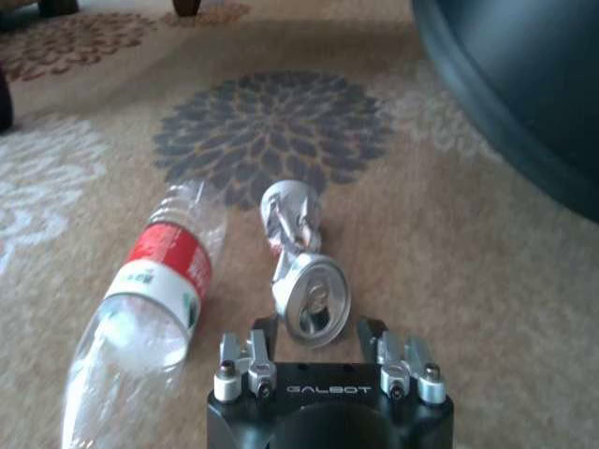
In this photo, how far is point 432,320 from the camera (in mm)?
247

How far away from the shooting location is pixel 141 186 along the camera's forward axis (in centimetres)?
39.0

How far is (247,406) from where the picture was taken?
120mm

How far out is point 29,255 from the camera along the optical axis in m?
0.32

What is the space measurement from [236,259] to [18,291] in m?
0.21

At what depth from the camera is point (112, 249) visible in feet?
1.05

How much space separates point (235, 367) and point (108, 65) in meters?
0.80

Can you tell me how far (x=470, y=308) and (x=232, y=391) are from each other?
8.35 inches

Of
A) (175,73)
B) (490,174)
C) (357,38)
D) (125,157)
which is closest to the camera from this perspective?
(490,174)

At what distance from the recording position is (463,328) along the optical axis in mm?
241

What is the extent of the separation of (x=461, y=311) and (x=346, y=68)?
0.47m

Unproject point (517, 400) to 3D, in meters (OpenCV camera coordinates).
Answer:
(0.145, 0.088, 0.206)

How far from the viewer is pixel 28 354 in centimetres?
24.6

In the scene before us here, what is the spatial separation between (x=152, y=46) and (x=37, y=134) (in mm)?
382

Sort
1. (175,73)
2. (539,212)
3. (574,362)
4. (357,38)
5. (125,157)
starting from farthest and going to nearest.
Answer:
(357,38), (175,73), (125,157), (539,212), (574,362)

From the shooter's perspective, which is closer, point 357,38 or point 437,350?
point 437,350

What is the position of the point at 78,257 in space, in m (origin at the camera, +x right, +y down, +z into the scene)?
(-0.233, 0.023, 0.313)

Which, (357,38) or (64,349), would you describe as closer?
(64,349)

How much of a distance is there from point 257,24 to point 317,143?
0.59 m

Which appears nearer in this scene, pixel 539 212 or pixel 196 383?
pixel 196 383

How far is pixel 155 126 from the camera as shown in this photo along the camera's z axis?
49.4cm

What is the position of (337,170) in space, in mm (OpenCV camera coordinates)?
(43, -55, 388)

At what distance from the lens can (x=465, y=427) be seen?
0.646 feet
